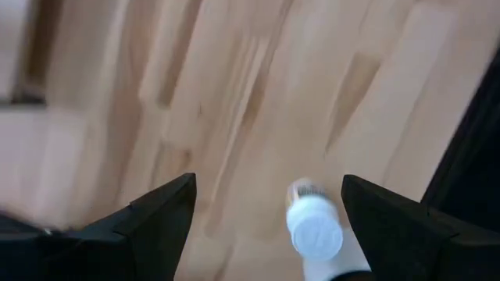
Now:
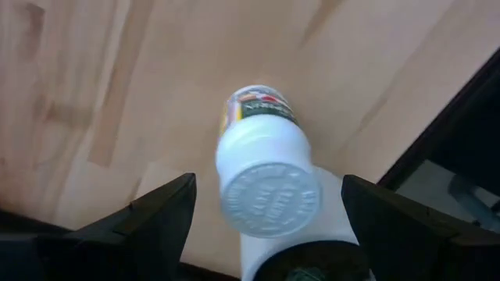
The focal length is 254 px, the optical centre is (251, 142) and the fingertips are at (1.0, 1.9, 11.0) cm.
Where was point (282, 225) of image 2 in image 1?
[324, 252]
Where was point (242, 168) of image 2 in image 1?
[301, 221]
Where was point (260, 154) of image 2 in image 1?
[309, 214]
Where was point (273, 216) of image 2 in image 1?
[319, 247]
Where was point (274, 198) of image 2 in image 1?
[320, 239]
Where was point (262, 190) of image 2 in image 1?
[312, 233]
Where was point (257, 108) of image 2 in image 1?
[306, 191]
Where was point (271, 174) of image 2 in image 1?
[316, 223]
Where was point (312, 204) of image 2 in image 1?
[338, 241]
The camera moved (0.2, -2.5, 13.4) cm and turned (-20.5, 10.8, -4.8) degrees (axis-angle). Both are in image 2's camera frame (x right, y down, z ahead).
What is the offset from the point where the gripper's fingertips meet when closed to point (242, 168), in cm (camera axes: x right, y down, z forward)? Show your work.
Match in image 1: (301, 221)
Lens distortion: small
Corrected for the turn = (301, 221) rotated by (20.5, -10.8, 4.8) degrees = (248, 129)
Shift in y = 129 − 168 = -39 px
Pixels from centre = 129 − 142 = -13 px
Depth = (focal length × move down − pixels from centre × move ahead) / shift = (254 × (-2.5) − (-13) × 13.4) / (-39) = (-635 − (-174.2)) / (-39) = -460.8 / (-39) = 11.8 cm
Right of the camera = (x − centre x) × depth / focal length = (242 − 251) × 11.8 / 254 = -0.4 cm
Down from the camera = (y − centre y) × depth / focal length = (168 − 142) × 11.8 / 254 = 1.2 cm
Offset = (right, down, depth) − fingertips = (-0.4, 1.2, 11.8) − (1.0, 1.9, 11.0) = (-1.4, -0.7, 0.8) cm
Is that point where the fingertips would close? maybe
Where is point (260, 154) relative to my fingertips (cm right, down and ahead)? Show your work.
Match in image 1: (309, 214)
Lens distortion: small
Corrected for the turn = (309, 214) rotated by (20.5, -10.8, 4.8) degrees = (256, 123)
Shift in y = 123 − 154 = -31 px
Pixels from centre = 123 − 142 = -19 px
Depth = (focal length × move down − pixels from centre × move ahead) / shift = (254 × (-2.5) − (-19) × 13.4) / (-31) = (-635 − (-254.6)) / (-31) = -380.4 / (-31) = 12.3 cm
Right of the camera = (x − centre x) × depth / focal length = (260 − 251) × 12.3 / 254 = 0.4 cm
Down from the camera = (y − centre y) × depth / focal length = (154 − 142) × 12.3 / 254 = 0.6 cm
Offset = (right, down, depth) − fingertips = (0.4, 0.6, 12.3) − (1.0, 1.9, 11.0) = (-0.6, -1.3, 1.3) cm
Is that point where the fingertips would close? no
